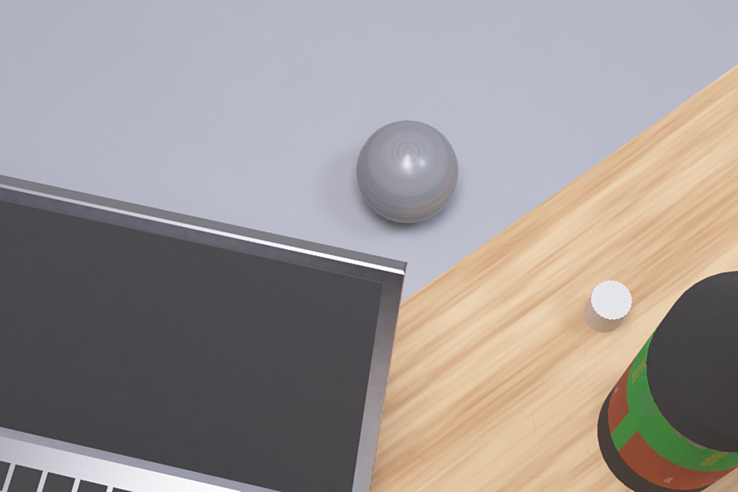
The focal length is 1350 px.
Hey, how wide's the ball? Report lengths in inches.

Around 2.3 inches across.

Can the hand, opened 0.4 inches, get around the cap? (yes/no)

no

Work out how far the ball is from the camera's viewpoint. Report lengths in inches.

Close to 30.1 inches.

